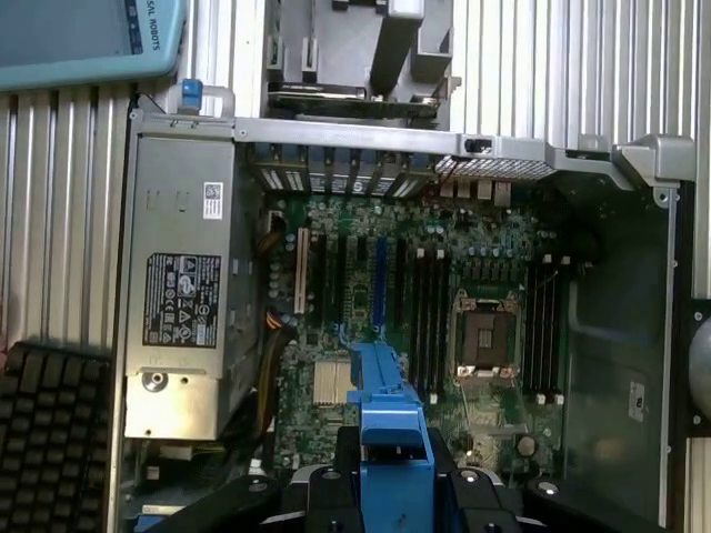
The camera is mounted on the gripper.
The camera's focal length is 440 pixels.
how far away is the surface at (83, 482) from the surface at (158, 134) 35.2 centimeters.
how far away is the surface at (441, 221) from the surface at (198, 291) 26.6 centimeters.
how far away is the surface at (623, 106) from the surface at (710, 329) 27.3 centimeters.
